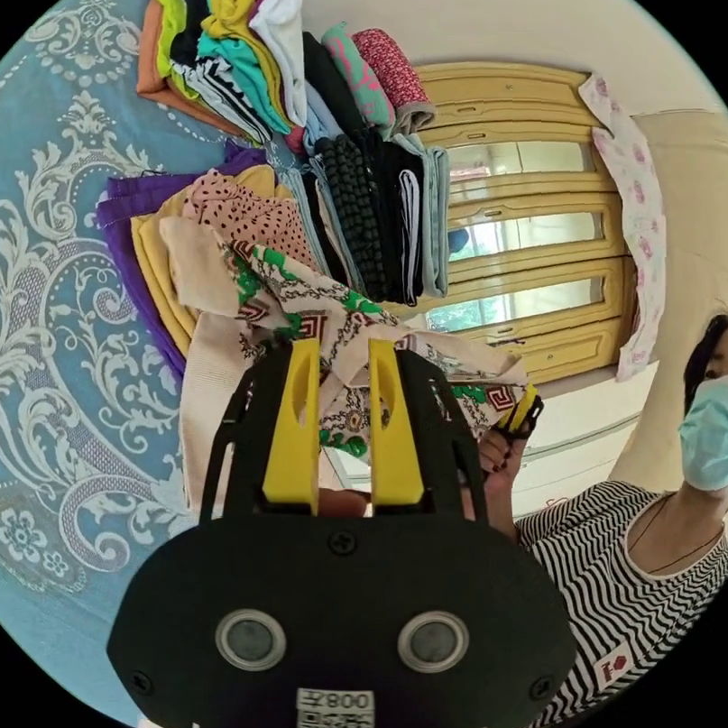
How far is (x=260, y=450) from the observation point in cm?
7.0

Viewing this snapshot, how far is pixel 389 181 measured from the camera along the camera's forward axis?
503mm

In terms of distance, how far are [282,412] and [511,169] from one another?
1.348m

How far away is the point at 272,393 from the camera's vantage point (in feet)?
0.287

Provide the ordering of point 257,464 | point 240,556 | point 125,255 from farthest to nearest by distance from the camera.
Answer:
1. point 125,255
2. point 257,464
3. point 240,556

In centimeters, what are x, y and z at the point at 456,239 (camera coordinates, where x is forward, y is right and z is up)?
(104.3, 43.7, 56.3)

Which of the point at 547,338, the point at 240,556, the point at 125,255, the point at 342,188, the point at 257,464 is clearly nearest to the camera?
the point at 240,556

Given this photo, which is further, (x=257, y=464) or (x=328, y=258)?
(x=328, y=258)

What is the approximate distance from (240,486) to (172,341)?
213 mm

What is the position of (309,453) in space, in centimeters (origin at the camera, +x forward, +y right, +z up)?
(7.2, -1.6, -2.7)

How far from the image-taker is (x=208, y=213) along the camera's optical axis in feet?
0.730

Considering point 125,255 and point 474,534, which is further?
point 125,255

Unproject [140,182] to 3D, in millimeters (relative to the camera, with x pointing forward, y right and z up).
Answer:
(152, -229, 188)

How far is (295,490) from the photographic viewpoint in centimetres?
6.3

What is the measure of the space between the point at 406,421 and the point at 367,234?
0.544m

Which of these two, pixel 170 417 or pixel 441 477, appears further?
pixel 170 417

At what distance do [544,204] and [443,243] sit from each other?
85.5 cm

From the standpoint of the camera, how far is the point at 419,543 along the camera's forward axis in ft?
0.161

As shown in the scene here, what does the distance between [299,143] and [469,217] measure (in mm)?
776

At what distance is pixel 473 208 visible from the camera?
36.85 inches

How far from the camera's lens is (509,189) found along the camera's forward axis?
864 mm

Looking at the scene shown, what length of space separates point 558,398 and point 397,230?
1.574 m

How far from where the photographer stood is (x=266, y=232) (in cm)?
32.6
